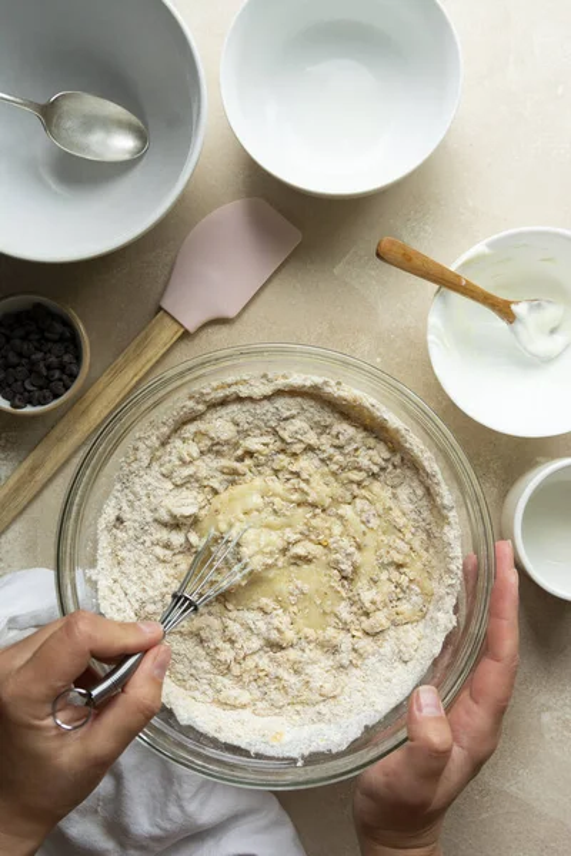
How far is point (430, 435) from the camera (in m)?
0.598
